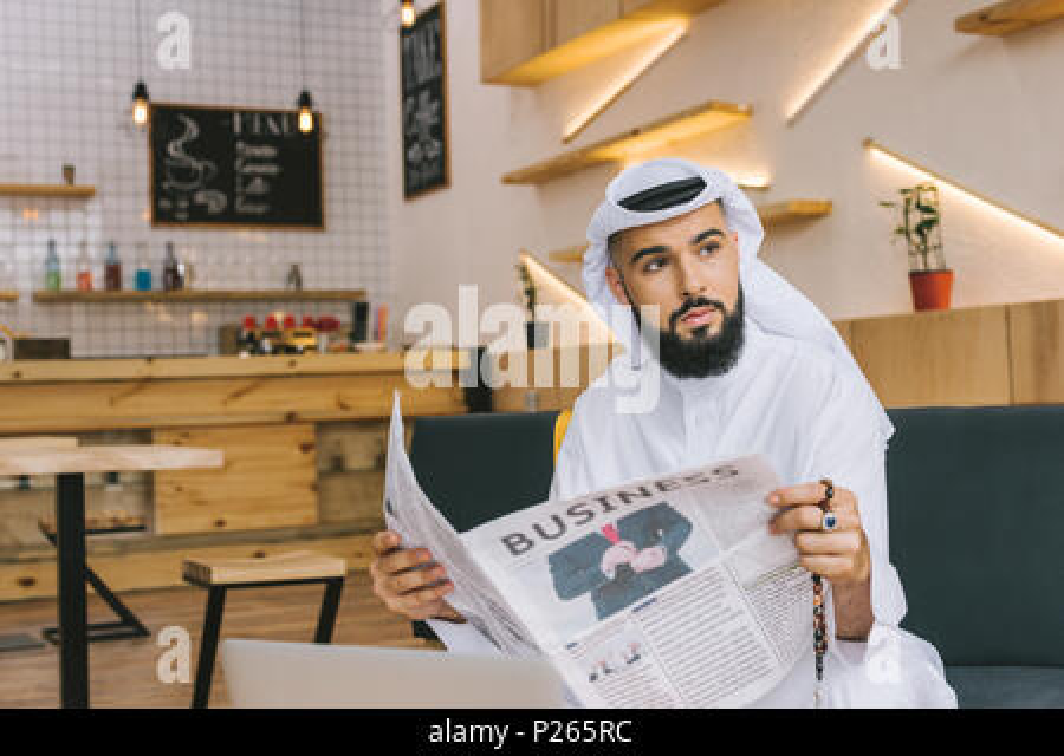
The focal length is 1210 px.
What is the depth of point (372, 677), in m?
0.769
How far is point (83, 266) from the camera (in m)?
6.691
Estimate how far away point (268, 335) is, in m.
6.131
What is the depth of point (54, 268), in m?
6.566
